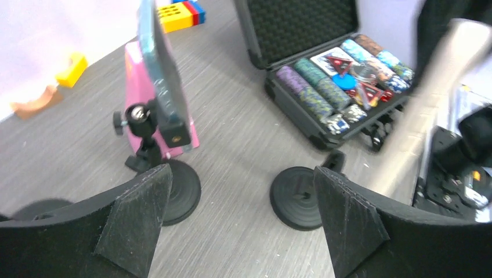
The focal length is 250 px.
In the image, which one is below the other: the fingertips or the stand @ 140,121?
the fingertips

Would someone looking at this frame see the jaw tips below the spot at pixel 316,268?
no

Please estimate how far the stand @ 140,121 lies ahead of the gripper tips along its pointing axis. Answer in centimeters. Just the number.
8.9

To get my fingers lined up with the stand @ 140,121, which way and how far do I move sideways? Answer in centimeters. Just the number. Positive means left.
+9.9

